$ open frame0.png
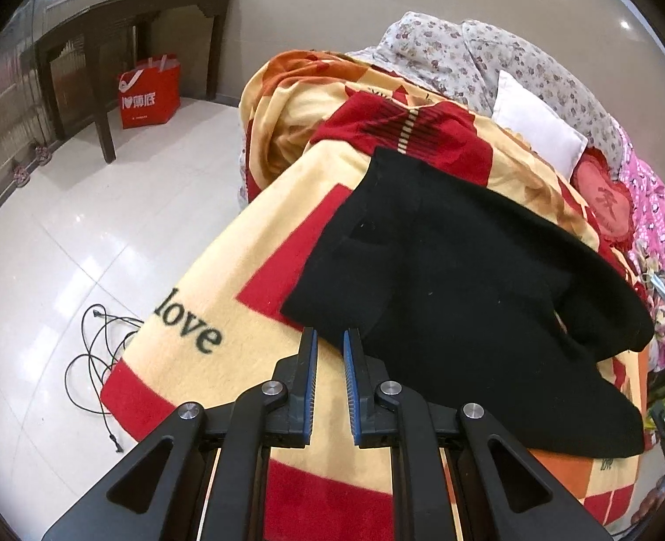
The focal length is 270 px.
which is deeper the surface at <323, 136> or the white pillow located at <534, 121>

the white pillow located at <534, 121>

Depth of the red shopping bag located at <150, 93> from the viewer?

0.930 m

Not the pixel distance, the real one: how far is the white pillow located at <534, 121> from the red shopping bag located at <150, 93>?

1.684 m

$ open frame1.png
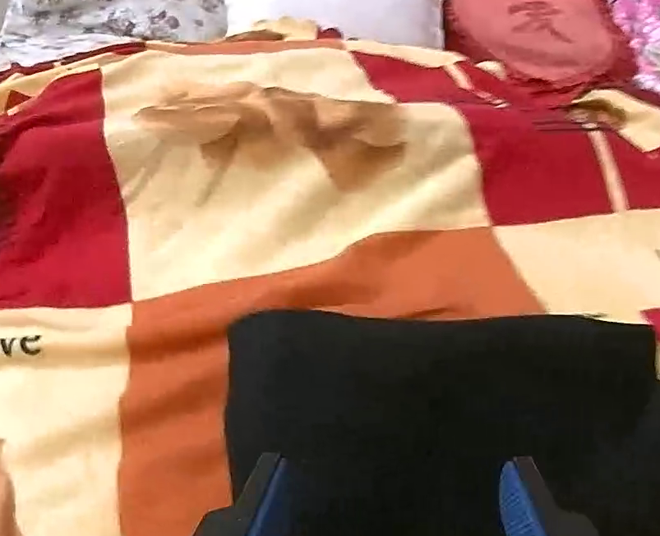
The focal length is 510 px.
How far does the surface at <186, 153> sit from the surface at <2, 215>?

0.143 m

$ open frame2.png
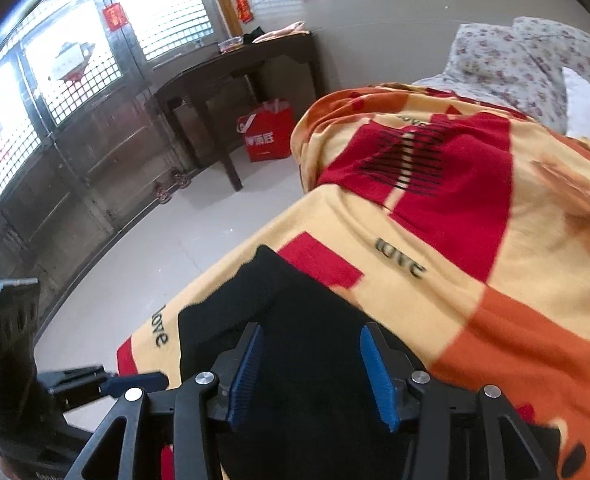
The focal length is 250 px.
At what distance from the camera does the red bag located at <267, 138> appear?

1.530 m

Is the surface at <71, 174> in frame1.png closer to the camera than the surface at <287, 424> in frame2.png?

no

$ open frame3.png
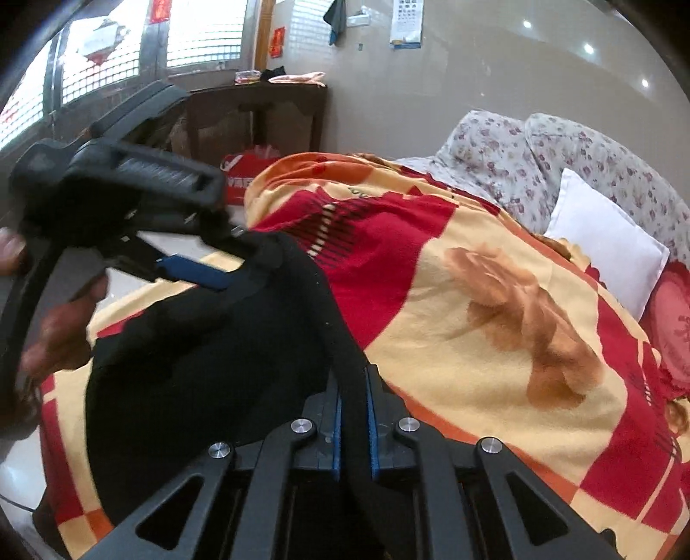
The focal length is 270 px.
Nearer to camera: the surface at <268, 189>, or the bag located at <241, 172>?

the surface at <268, 189>

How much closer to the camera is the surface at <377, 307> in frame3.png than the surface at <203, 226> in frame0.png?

0.564 m

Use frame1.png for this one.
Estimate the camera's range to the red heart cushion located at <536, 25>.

0.836 m

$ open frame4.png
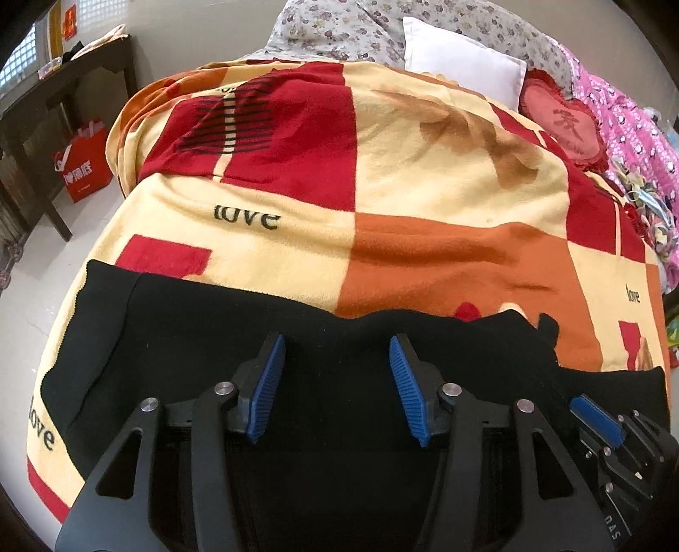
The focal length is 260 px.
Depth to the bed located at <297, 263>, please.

0.169 m

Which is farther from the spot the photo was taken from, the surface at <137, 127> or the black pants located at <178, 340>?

the surface at <137, 127>

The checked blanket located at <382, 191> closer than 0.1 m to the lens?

no

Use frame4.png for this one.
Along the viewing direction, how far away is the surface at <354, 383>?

0.115 m

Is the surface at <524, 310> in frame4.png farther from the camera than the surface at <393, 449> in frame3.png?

yes

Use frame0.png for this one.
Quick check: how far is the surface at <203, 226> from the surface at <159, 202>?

0.243 m

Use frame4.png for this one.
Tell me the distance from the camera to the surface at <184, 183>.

0.204 m

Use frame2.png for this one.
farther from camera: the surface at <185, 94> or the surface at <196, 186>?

the surface at <196, 186>

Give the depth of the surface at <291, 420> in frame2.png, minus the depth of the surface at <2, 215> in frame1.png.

-0.185 m

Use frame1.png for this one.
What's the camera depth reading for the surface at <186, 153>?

0.329 m

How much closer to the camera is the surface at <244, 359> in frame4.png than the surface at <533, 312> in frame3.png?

0.074 m

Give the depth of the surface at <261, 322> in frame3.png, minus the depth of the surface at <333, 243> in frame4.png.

0.035 m

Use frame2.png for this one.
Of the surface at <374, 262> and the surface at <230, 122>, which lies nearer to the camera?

the surface at <374, 262>

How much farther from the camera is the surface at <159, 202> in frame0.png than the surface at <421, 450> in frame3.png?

0.773 m

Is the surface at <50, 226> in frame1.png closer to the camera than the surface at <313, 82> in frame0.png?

yes

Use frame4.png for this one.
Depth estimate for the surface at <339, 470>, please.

0.092 m

